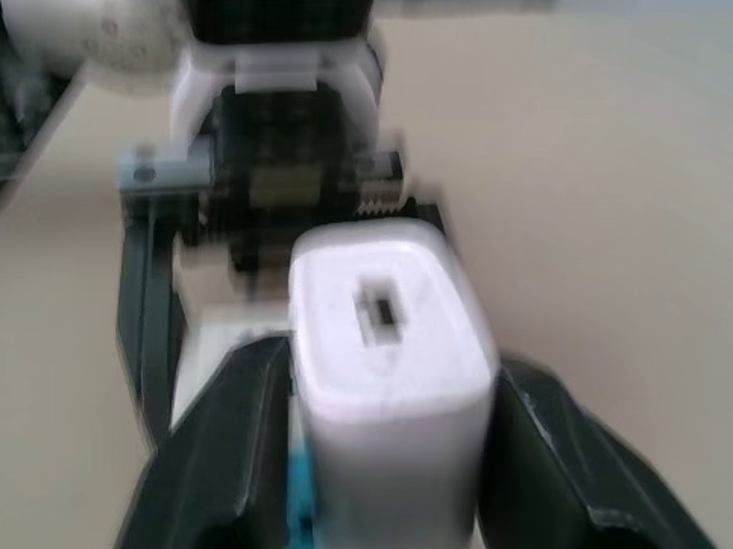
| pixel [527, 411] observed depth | 3.0in |
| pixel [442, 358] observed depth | 3.0in |
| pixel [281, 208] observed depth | 6.5in |
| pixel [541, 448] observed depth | 2.7in |
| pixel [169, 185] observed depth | 6.1in |
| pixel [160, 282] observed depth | 5.7in |
